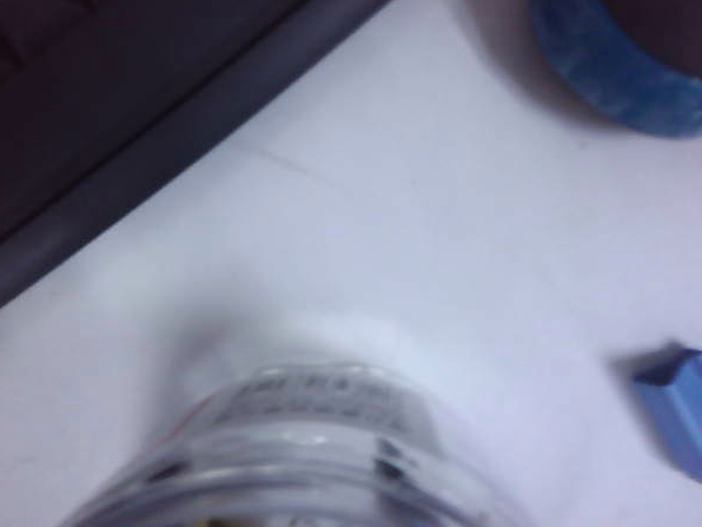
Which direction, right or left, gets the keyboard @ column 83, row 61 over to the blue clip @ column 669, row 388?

Right.

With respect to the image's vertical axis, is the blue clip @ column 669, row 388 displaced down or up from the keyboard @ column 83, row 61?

Down.

